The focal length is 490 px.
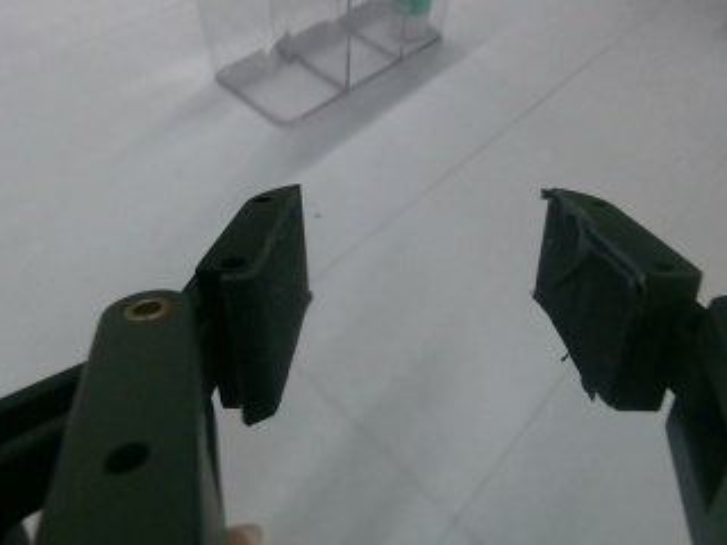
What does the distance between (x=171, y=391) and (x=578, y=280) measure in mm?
77

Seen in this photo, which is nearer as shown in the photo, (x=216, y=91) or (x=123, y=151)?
(x=123, y=151)

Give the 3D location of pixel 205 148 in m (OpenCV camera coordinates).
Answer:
(-0.071, -0.056, 0.227)

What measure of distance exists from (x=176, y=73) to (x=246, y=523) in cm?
21.9

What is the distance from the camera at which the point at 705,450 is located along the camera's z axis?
0.069 meters

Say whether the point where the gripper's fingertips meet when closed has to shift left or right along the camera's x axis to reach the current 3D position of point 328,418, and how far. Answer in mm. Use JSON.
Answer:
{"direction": "left", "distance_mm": 22}

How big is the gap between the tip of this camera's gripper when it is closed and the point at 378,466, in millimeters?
78

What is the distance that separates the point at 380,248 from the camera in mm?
199

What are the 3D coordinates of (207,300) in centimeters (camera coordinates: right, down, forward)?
(-2.6, 0.5, 8.3)

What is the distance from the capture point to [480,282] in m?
0.192

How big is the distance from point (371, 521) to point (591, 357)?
85 mm

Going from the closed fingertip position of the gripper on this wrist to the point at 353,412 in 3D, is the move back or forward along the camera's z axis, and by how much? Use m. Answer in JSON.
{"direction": "forward", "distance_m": 0.053}

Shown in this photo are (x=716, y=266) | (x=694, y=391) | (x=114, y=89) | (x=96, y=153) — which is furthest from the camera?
(x=114, y=89)

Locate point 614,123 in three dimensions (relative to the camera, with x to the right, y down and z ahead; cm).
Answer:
(13.3, -7.9, 25.2)

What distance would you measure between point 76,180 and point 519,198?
191mm

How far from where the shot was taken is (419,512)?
14.4cm

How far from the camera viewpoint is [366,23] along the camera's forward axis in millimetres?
270

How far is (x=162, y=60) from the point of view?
265 millimetres

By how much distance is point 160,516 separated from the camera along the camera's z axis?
0.157 feet

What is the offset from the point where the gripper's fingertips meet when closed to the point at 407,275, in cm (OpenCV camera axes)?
(0.7, 0.6, 8.5)

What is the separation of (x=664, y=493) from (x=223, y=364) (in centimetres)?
14.4

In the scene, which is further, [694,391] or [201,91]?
[201,91]

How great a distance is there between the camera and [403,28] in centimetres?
27.6

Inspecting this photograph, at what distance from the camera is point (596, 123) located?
25.2 centimetres

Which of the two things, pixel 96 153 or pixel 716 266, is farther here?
pixel 96 153

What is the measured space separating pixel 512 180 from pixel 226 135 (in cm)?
13.5

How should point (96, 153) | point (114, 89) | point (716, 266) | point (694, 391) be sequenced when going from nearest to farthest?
1. point (694, 391)
2. point (716, 266)
3. point (96, 153)
4. point (114, 89)
